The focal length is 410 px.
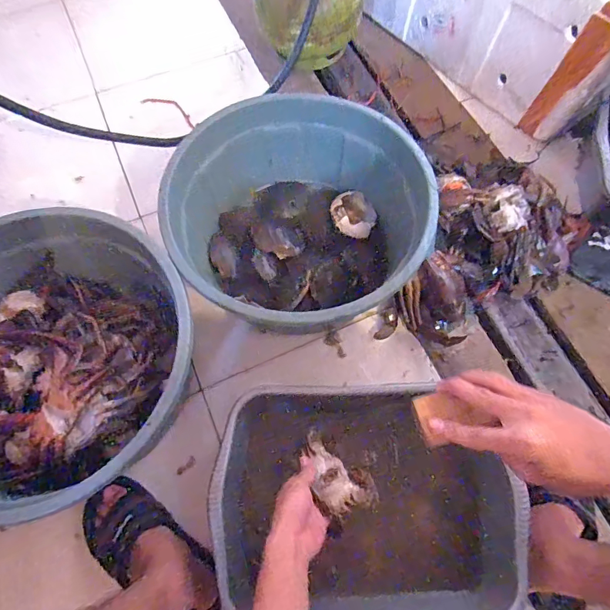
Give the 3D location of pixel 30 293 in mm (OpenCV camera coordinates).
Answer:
(-460, -19, 693)

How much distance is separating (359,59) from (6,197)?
85.6cm

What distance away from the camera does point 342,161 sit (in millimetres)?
782

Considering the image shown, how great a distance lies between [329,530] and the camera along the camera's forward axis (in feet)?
1.753

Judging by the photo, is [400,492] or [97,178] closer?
[400,492]

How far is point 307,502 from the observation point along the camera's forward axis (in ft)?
1.615

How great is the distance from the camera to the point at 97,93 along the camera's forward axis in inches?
38.61

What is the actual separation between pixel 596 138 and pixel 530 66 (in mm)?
199

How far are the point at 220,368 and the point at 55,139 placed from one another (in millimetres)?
650

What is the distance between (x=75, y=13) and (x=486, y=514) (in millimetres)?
1444

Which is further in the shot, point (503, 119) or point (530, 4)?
point (503, 119)

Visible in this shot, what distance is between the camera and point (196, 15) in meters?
1.084

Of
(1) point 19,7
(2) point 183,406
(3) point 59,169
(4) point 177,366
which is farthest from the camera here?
(1) point 19,7

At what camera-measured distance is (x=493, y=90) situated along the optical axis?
0.926m

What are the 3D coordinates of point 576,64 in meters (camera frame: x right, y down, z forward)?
(0.504, -0.446, 0.767)

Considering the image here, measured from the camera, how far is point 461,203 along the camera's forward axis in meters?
0.782

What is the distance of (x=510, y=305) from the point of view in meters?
0.770

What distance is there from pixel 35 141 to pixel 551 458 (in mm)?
1095

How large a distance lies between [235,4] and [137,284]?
31.06 inches

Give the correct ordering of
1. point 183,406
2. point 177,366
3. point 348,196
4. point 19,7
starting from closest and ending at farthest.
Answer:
point 177,366 → point 183,406 → point 348,196 → point 19,7

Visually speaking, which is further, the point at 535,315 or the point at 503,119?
the point at 503,119

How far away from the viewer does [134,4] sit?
1104 millimetres

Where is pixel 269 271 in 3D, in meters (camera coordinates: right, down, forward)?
(-0.065, -0.061, 0.754)
